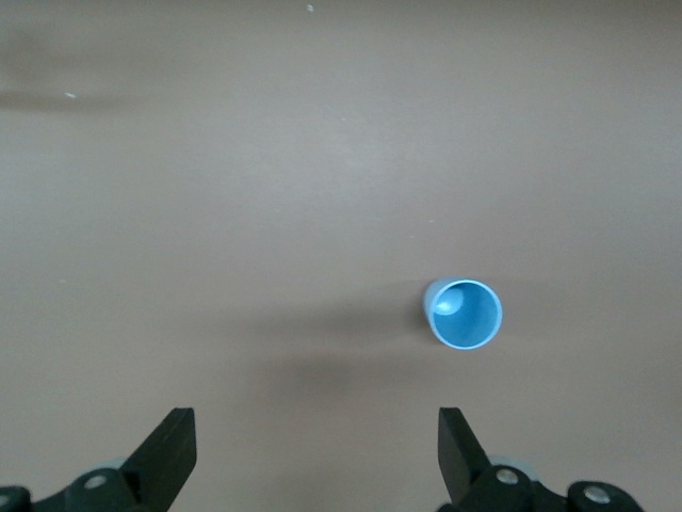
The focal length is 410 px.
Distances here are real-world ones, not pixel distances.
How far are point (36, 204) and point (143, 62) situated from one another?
0.229 metres

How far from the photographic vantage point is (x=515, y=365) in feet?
1.832

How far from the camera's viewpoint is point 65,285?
539 millimetres

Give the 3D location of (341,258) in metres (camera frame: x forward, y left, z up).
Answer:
(0.542, 0.004, 0.003)

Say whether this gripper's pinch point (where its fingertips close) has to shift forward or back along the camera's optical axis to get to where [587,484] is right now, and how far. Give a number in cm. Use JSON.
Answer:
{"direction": "back", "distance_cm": 6.5}

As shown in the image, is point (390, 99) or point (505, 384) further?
point (505, 384)

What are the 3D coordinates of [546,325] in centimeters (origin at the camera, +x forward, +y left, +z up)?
(55.4, -27.2, -8.8)

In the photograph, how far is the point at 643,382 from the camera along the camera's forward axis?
56.0 centimetres

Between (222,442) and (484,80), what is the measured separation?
593 millimetres

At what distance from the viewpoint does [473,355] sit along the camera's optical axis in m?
0.558

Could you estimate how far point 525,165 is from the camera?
535mm

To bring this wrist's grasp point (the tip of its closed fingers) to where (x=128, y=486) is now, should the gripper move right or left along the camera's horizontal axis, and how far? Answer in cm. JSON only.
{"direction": "left", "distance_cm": 4.6}

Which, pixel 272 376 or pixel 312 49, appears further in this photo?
pixel 272 376

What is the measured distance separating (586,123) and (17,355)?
2.664ft

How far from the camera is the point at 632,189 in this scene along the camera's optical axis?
538mm

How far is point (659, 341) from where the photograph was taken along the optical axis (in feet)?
1.824

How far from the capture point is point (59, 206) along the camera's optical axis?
53.1 centimetres

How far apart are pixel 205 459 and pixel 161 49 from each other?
1.785ft

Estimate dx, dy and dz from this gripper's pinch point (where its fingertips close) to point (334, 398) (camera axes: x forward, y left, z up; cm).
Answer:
(39.6, 0.4, -12.5)

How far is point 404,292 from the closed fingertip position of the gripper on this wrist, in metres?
0.394

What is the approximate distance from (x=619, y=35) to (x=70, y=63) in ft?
2.289

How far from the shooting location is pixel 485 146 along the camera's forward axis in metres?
0.534

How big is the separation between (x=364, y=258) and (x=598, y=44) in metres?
0.404

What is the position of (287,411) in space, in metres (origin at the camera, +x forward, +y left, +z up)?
(0.561, 0.078, -0.205)
